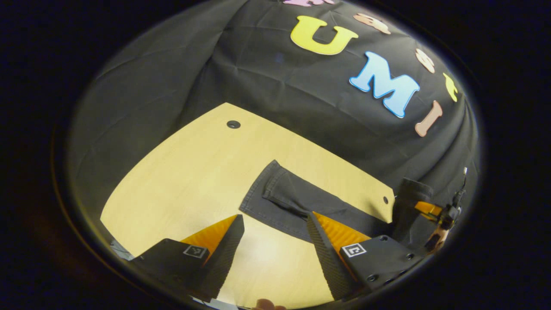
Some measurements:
Which one is closer up, the light wooden table located at (193, 172) or the spot at (352, 221)? the light wooden table located at (193, 172)
Which one is closer up, the jeans located at (292, 199) or the spot at (353, 113)? the jeans located at (292, 199)
Which one is closer up, the spot at (200, 145) or the spot at (387, 122)? the spot at (200, 145)
Which one is closer up, the spot at (279, 93) or the spot at (272, 228)? the spot at (272, 228)
Depth reading at the spot at (200, 165)? 34.1 cm
